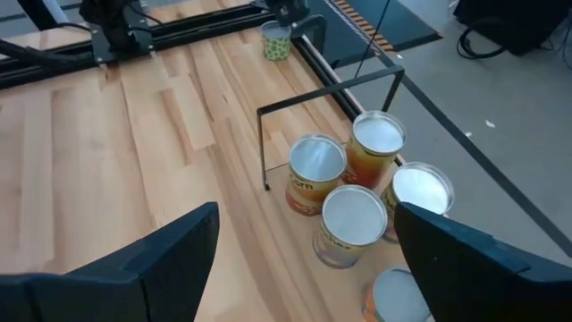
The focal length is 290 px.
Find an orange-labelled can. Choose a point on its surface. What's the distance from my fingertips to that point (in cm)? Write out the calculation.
Where the fingertips would meet: pixel (312, 212), depth ≈ 10.9 cm
Orange-labelled can: pixel (318, 160), depth ≈ 34.3 cm
Ahead = object depth - fingertip depth = 34.3 - 10.9 = 23.4 cm
Right of the fingertips ≈ 3.0 cm
Down from the fingertips ≈ -2.1 cm
Total distance = √(ahead² + right² + down²) = √(23.4² + 3.0² + (-2.1)²) = 23.7 cm
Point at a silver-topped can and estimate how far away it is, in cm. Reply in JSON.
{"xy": [420, 187], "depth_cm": 32.7}
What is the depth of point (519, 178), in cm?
148.9
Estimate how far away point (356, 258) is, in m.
0.333
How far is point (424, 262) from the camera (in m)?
0.094
